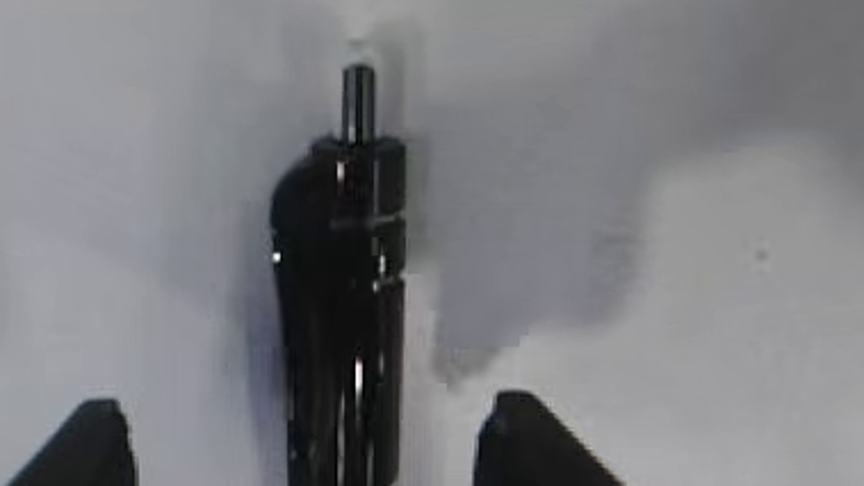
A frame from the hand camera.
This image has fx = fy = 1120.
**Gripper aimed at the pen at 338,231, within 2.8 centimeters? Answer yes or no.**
Yes

